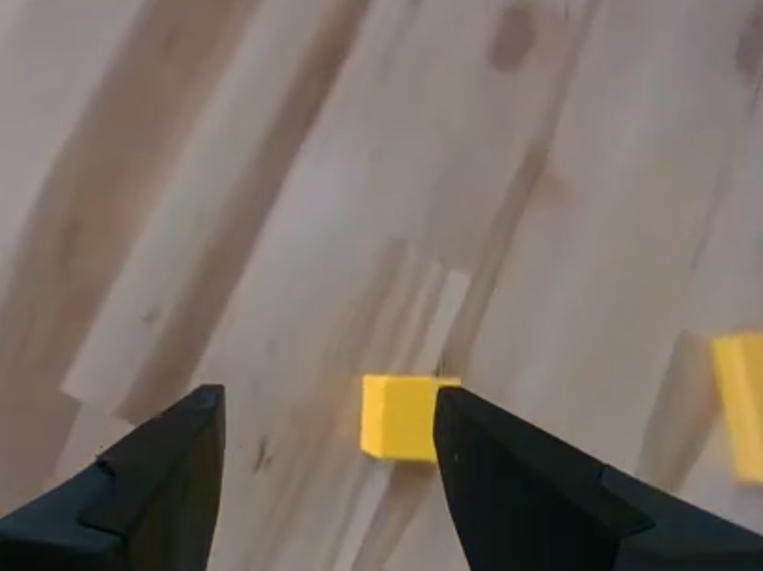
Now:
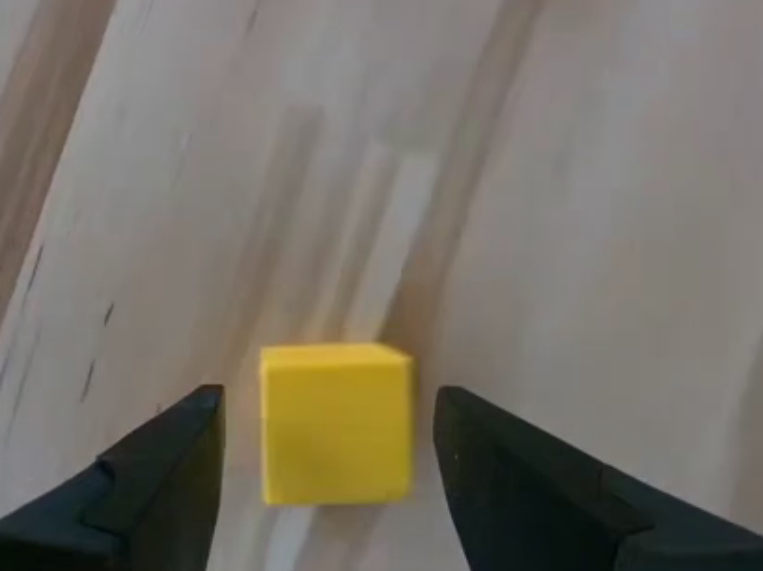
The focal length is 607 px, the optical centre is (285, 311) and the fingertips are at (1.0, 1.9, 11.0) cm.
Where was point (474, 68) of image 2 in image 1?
[493, 223]
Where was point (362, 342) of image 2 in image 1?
[423, 377]
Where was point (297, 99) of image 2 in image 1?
[391, 233]
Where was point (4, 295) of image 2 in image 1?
[208, 333]
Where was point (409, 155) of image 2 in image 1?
[454, 270]
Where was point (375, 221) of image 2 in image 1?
[433, 307]
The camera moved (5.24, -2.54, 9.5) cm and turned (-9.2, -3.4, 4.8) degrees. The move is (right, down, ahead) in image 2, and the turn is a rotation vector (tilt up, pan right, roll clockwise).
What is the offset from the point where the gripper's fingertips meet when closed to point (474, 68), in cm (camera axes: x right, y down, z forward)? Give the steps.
Same point in image 1: (493, 223)
Lens distortion: small
Corrected for the turn = (493, 223) rotated by (9.2, 3.4, -4.8) degrees = (531, 97)
Parallax in x = 531 - 474 = 57 px
Pixels from centre = 531 - 285 = 246 px
Depth = (focal length * move right - pixels from centre * move ahead) / parallax = (607 * 5.24 - 246 * 9.5) / 57 = (3180.68 - 2337) / 57 = 843.68 / 57 = 14.8 cm
Right of the camera = (x - centre x) * depth / focal length = (474 - 285) * 14.8 / 607 = 4.6 cm
Down from the camera = (y - centre y) * depth / focal length = (68 - 311) * 14.8 / 607 = -5.9 cm
Offset = (right, down, depth) - fingertips = (4.6, -5.9, 14.8) - (1.0, 1.9, 11.0) = (3.6, -7.8, 3.8) cm
Between the fingers? no
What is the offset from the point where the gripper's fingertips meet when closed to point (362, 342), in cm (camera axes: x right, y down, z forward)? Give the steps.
Same point in image 1: (423, 377)
Lens distortion: small
Corrected for the turn = (423, 377) rotated by (9.2, 3.4, -4.8) degrees = (462, 266)
Parallax in x = 462 - 362 = 100 px
Pixels from centre = 462 - 285 = 177 px
Depth = (focal length * move right - pixels from centre * move ahead) / parallax = (607 * 5.24 - 177 * 9.5) / 100 = (3180.68 - 1681.5) / 100 = 1499.18 / 100 = 15.0 cm
Right of the camera = (x - centre x) * depth / focal length = (362 - 285) * 15.0 / 607 = 1.9 cm
Down from the camera = (y - centre y) * depth / focal length = (342 - 311) * 15.0 / 607 = 0.8 cm
Offset = (right, down, depth) - fingertips = (1.9, 0.8, 15.0) - (1.0, 1.9, 11.0) = (0.9, -1.1, 4.0) cm
Between the fingers? no
